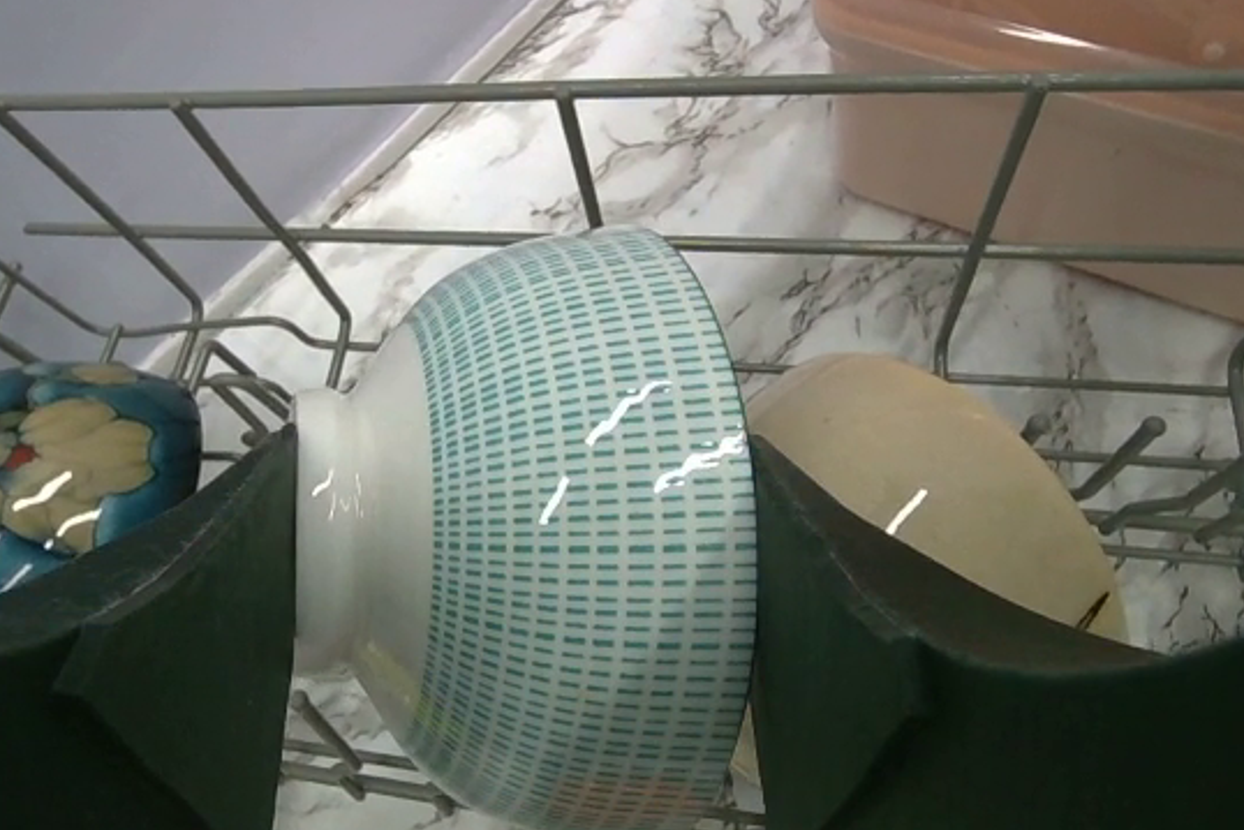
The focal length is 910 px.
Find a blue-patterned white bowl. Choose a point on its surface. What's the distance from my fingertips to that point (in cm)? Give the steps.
Where the fingertips would meet: at (528, 459), depth ≈ 14.9 cm
Blue-patterned white bowl: at (528, 528), depth ≈ 12.1 cm
Forward = object depth − fingertip depth = 12.1 − 14.9 = -2.8 cm
Right of the fingertips ≈ 0.1 cm
Down from the fingertips ≈ 0.6 cm
Distance = √(forward² + right² + down²) = √((-2.8)² + 0.1² + 0.6²) = 2.9 cm
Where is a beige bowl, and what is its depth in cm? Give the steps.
Pixel: (898, 442)
Opposite edges: (783, 377), (1114, 572)
Apparent size = √((1114 − 783)² + (572 − 377)²) = 384 px
Real size ≈ 8.2 cm
Distance from the camera = focal length × real size / apparent size = 910 × 8.2 / 384 = 19.4 cm
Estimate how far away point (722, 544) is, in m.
0.120
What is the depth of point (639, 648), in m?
0.118
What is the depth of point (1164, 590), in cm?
29.6
